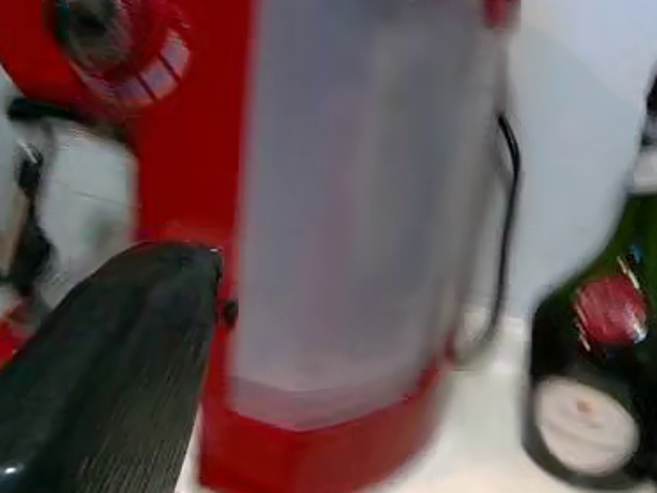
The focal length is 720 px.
the depth at pixel [119, 322]? Answer in a sentence.
The camera is 75 mm from pixel [119, 322].

How much distance separates the camera from pixel [46, 364]? Tell me briefly.
69 mm from the camera.

Estimate the distance from the camera to pixel [629, 37]. Tell me briefly.
About 428 mm from the camera.

Under 100 mm from the camera, pixel [163, 184]? True or false?
false

Estimate depth: pixel [15, 375]. Tell me briefly.
Somewhere near 69 mm.

Can you see whether pixel [650, 310] or pixel [30, 472] is farther from the camera? Answer in a sentence.
Pixel [650, 310] is further away.

